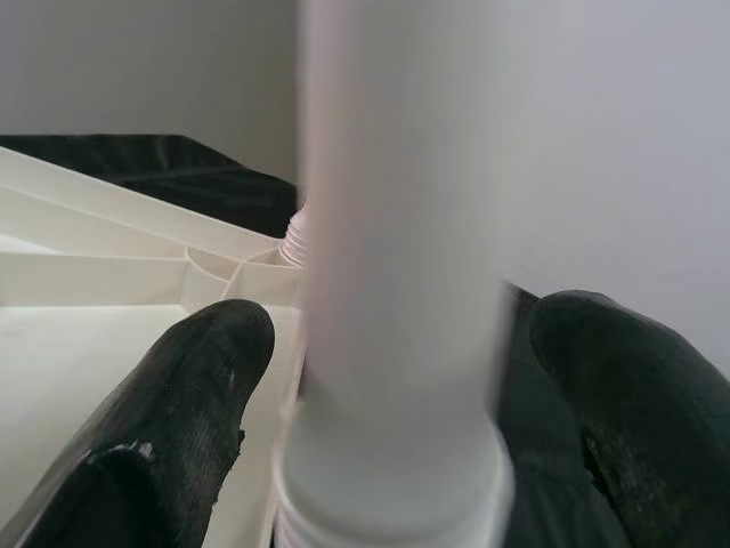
Please report the distance between the lens and pixel (428, 408).
[a] 4.3 centimeters
[b] 2.1 centimeters
[c] 8.9 centimeters
c
camera to pixel (234, 428) distance pls
[a] 4.0 centimeters
[b] 7.9 centimeters
b
What's the camera's distance to pixel (213, 407)?
[a] 5.1 centimeters
[b] 7.2 centimeters
b
distance camera pixel (609, 435)
[a] 3.4 centimeters
[b] 7.3 centimeters
b
Less than 3 centimeters from the camera: is that where pixel (212, 450) is?
[a] Yes
[b] No
b
What's the as-the-crow-flies distance from pixel (428, 408) to pixel (212, 450)?
[a] 4.0 centimeters
[b] 2.2 centimeters
[c] 7.3 centimeters
[d] 1.2 centimeters
a
Give me the range from the camera to pixel (200, 453).
[a] 6.6 centimeters
[b] 3.8 centimeters
[c] 2.2 centimeters
[d] 1.2 centimeters
a
